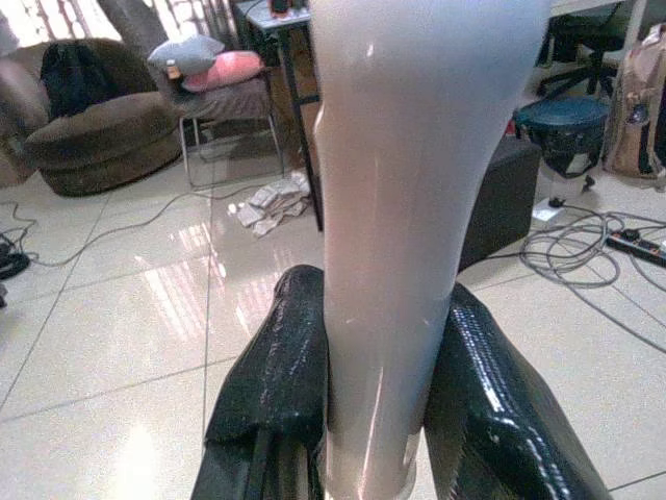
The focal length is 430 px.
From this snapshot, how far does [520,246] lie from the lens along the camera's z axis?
1.208 meters

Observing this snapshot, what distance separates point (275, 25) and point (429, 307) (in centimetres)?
117.8

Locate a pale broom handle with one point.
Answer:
(416, 208)

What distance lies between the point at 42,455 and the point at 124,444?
0.181m

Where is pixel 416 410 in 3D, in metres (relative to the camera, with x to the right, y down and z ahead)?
(0.015, 0.030, 0.081)

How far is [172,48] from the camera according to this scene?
1.522 m

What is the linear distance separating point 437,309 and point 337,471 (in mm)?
42

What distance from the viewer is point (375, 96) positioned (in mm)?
67

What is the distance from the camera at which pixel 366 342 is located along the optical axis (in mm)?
65

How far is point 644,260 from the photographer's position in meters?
1.090

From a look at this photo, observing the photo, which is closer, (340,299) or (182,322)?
(340,299)

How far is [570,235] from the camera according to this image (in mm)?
1206

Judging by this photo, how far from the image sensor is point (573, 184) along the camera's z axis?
4.272 feet

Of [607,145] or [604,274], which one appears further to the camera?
[607,145]

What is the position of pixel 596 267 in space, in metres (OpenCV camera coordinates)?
(0.666, 0.038, 1.094)

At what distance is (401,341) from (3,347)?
1.502 m

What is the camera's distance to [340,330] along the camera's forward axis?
0.067m

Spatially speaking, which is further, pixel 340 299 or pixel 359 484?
pixel 359 484
